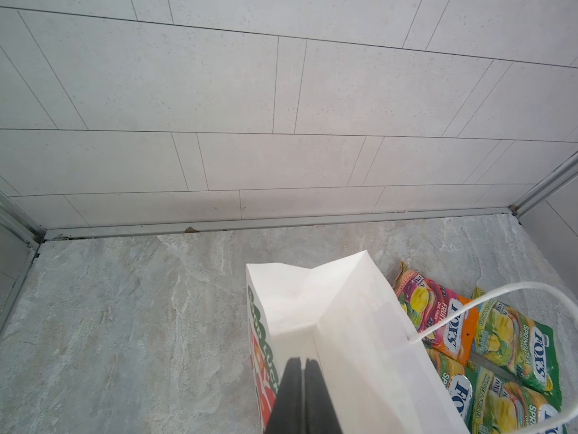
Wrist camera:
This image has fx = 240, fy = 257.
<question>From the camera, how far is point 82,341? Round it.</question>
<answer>38 cm.</answer>
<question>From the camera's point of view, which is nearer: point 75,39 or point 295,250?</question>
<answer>Point 75,39.</answer>
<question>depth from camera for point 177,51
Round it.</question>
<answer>31 cm.</answer>
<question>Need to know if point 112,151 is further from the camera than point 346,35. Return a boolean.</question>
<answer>True</answer>
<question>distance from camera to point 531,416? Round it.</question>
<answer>37 cm.</answer>
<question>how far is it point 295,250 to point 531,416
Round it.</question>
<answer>48 cm.</answer>
